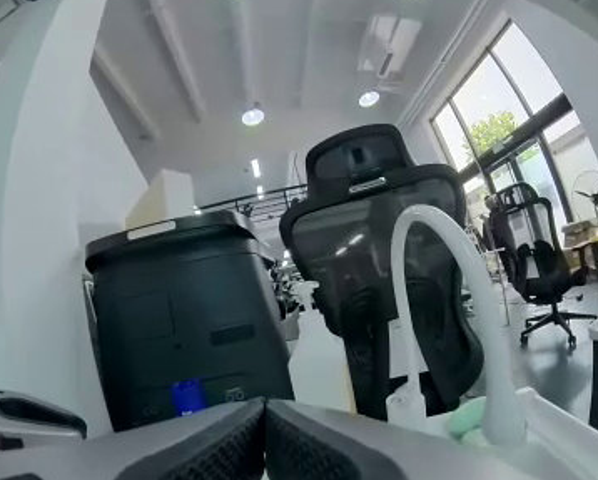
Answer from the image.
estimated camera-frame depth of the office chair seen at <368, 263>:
70.5 centimeters
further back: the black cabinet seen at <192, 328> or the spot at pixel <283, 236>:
The spot at pixel <283, 236>
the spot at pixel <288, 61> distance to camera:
530.5 centimeters
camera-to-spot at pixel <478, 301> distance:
14.6 centimeters
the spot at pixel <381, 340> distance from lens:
64.9 centimeters
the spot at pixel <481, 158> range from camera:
500.6 centimeters
